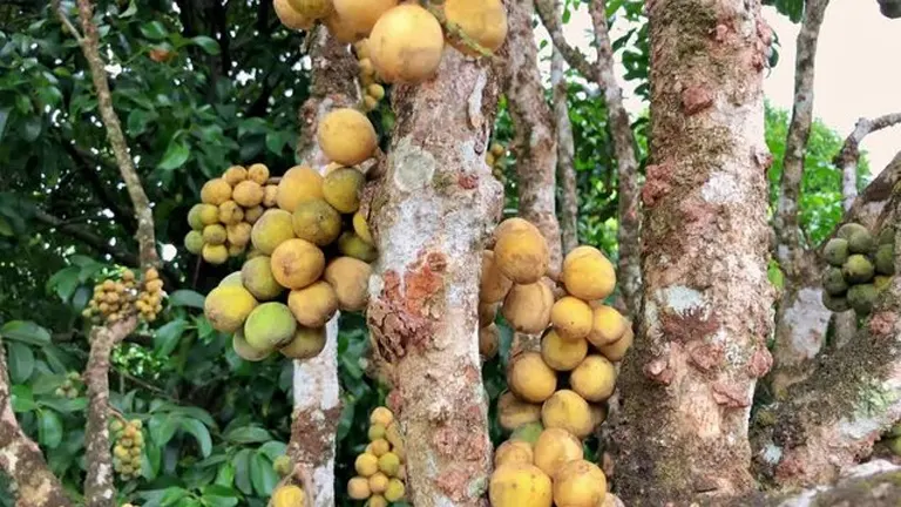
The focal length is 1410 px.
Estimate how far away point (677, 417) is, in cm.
93.9
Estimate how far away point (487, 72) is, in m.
0.902
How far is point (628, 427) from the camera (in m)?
0.963
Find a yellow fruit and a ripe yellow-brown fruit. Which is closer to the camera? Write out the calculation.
Yellow fruit: at (521, 251), depth ≈ 94.7 cm
Ripe yellow-brown fruit: at (406, 45), depth ≈ 83.3 cm
Comparison: 83.3 < 94.7
Closer to the camera: ripe yellow-brown fruit
